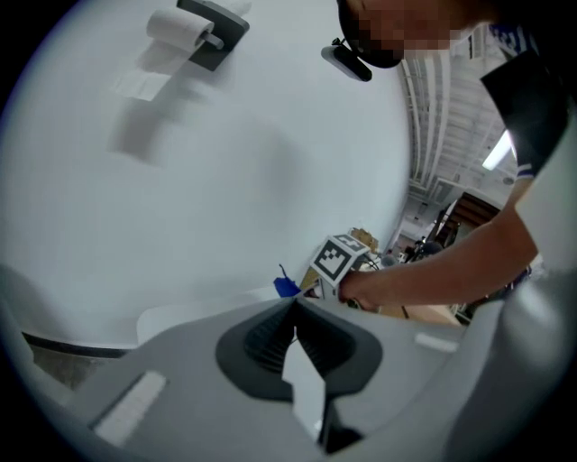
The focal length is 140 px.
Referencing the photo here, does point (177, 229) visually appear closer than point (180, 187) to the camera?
No

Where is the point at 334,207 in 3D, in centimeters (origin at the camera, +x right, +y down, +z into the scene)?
(24.2, -12.8, 72.4)

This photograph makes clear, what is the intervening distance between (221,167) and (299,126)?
0.287 metres

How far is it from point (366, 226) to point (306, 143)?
3.772 ft

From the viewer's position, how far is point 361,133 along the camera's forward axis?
2.023 feet

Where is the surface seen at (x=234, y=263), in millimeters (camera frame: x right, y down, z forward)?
(-198, 116, 447)

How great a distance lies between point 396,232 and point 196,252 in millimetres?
4995

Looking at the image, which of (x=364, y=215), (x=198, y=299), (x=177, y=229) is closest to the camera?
(x=177, y=229)

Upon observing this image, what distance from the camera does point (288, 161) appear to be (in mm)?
418

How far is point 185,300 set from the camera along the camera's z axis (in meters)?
0.362

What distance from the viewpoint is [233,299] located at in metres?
0.335

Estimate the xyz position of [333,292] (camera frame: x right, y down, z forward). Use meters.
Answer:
(0.073, 0.110, 0.219)

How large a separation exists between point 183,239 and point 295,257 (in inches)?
19.41

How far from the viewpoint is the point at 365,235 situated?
940 mm

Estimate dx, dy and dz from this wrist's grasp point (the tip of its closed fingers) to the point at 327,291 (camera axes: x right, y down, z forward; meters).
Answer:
(0.058, 0.058, 0.120)

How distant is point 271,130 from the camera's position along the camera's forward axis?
335mm

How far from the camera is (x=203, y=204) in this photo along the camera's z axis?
30.8cm

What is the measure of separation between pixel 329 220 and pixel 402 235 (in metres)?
5.375

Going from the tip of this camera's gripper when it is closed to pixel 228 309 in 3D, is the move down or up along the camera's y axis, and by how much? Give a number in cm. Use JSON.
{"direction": "down", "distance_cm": 14.8}

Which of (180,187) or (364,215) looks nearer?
(180,187)

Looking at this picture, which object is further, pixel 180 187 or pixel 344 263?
pixel 180 187

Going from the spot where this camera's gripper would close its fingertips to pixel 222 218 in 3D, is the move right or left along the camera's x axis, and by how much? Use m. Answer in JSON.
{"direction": "left", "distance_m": 0.204}

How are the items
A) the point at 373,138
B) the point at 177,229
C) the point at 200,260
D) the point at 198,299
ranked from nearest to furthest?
1. the point at 177,229
2. the point at 200,260
3. the point at 198,299
4. the point at 373,138

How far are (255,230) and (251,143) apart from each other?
0.890 feet

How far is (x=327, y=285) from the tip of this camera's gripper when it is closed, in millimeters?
140

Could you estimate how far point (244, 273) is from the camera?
498 millimetres

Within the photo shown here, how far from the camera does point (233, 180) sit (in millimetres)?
335
